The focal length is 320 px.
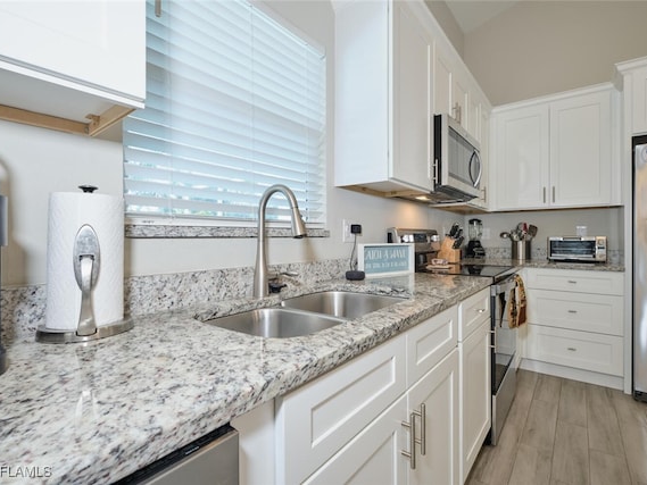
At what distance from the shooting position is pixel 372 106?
1.54 metres

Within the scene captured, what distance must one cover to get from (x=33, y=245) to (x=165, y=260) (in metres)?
0.31

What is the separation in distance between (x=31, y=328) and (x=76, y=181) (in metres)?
0.37

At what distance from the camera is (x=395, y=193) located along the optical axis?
79.4 inches

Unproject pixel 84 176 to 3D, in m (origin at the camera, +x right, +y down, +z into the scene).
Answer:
(-0.63, -0.17, 0.87)

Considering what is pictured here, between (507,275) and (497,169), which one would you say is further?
(497,169)

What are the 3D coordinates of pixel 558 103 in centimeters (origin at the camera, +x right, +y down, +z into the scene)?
(207, -122, 271)

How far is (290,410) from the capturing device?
1.86ft

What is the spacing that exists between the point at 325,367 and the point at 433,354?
2.04ft

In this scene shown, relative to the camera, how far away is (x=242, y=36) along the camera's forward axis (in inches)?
50.8

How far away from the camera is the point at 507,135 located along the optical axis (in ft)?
9.78

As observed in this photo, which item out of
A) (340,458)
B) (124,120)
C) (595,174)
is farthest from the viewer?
(595,174)

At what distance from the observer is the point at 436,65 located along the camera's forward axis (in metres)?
1.86

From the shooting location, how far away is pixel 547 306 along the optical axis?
2.54 meters

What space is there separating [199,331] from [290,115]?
3.57 feet

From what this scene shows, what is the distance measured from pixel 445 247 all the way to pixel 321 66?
1573 mm

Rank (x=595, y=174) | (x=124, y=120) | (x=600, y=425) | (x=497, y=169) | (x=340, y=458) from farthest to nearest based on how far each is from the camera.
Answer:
(x=497, y=169) → (x=595, y=174) → (x=600, y=425) → (x=124, y=120) → (x=340, y=458)

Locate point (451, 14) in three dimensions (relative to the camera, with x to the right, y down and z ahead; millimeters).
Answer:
(1336, -2362, 3246)

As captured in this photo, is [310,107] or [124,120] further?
[310,107]

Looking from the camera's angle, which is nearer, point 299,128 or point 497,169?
point 299,128

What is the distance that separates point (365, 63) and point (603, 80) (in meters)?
2.69

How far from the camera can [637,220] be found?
80.5 inches

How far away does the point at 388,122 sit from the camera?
1501mm
